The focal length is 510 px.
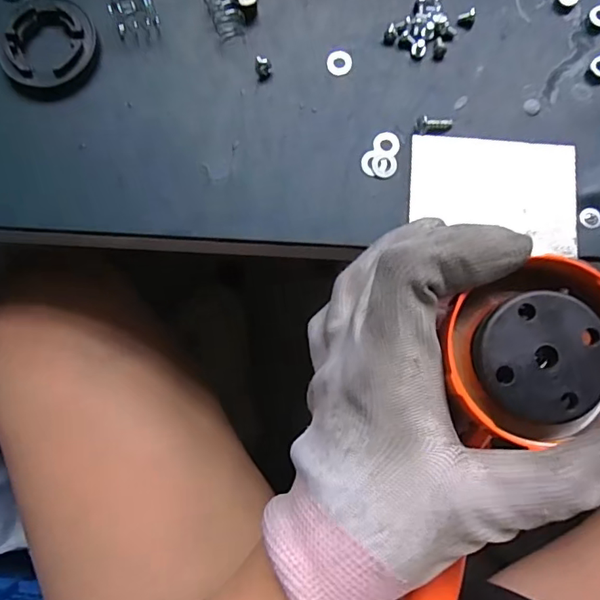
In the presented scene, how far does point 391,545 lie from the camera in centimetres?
16.3

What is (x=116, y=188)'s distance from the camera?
0.781 ft

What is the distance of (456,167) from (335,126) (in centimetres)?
6.0

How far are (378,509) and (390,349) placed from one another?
5.2 cm

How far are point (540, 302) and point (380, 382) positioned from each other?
60 mm

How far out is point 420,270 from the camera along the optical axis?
0.160 m

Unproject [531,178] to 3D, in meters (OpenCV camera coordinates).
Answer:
(0.106, -0.056, 0.233)

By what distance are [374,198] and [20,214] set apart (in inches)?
6.63

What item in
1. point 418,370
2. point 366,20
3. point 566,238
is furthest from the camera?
point 366,20

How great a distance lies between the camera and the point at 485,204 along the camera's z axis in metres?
0.230

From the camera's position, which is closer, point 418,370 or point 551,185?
point 418,370

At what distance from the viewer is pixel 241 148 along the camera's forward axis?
241 millimetres

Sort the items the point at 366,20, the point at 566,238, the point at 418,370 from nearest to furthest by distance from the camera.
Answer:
the point at 418,370 → the point at 566,238 → the point at 366,20

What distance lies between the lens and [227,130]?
0.797 feet

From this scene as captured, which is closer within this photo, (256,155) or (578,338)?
(578,338)

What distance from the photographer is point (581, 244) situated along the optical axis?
233 mm

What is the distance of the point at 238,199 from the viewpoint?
23.6 cm

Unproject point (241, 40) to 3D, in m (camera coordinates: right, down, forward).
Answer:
(-0.029, -0.129, 0.250)

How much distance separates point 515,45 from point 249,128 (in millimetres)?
136

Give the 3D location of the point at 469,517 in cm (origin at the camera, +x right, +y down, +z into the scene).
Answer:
(5.3, 6.8, 15.9)

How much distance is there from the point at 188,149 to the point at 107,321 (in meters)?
0.127

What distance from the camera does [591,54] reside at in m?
0.245

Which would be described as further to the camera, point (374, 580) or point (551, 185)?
point (551, 185)
